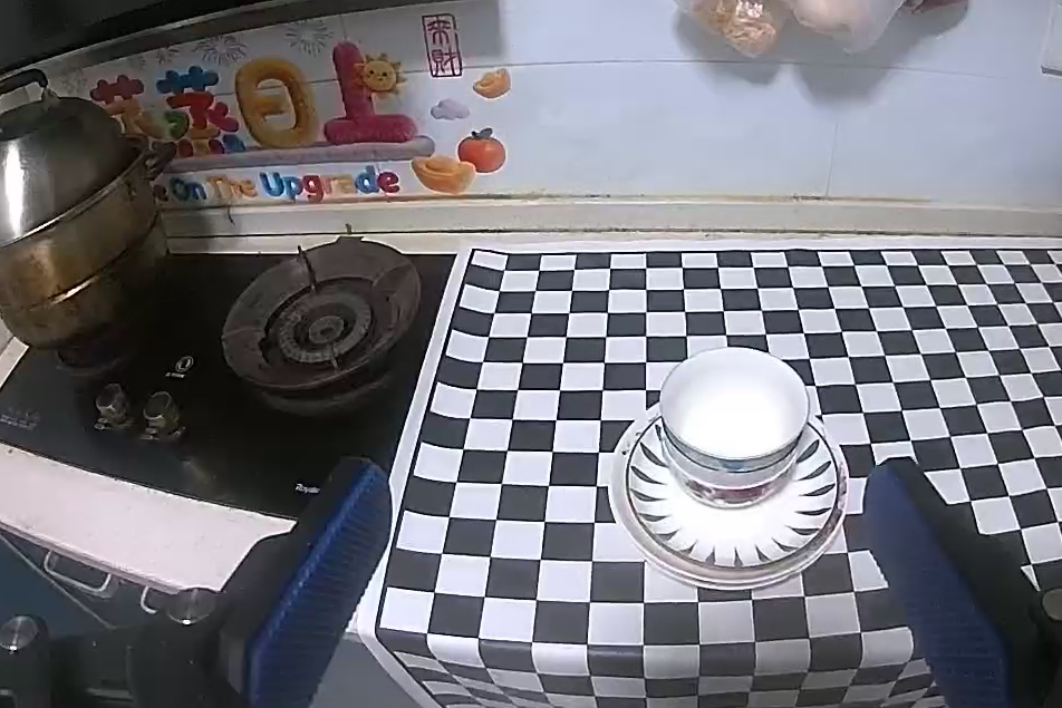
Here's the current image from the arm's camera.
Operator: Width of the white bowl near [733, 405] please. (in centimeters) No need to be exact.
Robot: 11
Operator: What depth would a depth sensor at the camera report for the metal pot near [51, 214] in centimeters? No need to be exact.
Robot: 57
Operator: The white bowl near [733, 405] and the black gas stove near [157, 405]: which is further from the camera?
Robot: black gas stove
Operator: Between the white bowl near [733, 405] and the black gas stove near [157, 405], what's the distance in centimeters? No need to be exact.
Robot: 60
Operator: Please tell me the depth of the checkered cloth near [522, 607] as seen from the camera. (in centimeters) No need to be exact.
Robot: 50
